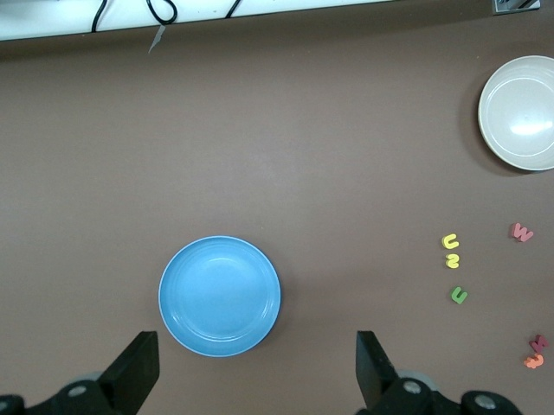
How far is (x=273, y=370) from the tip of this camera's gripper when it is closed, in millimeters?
454

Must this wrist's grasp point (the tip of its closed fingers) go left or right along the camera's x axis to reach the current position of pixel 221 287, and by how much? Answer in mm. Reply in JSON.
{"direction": "left", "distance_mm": 88}

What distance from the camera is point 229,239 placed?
549 mm

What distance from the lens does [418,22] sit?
58.4cm

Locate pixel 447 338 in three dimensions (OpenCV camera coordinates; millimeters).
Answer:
(292, 221, 577)

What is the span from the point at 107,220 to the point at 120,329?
0.19m

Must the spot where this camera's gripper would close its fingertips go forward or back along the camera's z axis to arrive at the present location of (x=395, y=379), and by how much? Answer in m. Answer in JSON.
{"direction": "back", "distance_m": 0.052}

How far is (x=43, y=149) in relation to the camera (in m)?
0.56

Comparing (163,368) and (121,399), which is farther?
(163,368)

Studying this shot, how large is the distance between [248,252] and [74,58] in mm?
444

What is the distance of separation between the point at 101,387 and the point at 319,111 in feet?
1.76

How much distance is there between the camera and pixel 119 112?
567mm

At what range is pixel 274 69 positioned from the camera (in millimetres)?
576

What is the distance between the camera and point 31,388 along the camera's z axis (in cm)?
55.6

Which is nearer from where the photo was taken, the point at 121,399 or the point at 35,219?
the point at 121,399

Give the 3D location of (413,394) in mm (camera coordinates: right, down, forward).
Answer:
(40, 55, 100)

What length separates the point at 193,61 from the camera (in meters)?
0.57

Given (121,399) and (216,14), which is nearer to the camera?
(121,399)

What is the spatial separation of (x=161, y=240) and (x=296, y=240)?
0.751ft

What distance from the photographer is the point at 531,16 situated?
0.59 meters

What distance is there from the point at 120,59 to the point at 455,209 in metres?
0.63

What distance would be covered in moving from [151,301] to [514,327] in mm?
631

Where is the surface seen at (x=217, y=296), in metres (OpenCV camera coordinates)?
(-0.104, 0.143, 0.563)

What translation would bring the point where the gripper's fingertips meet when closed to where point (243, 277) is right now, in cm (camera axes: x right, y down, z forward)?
(-5.0, 5.0, 40.1)

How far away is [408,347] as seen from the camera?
0.57 metres
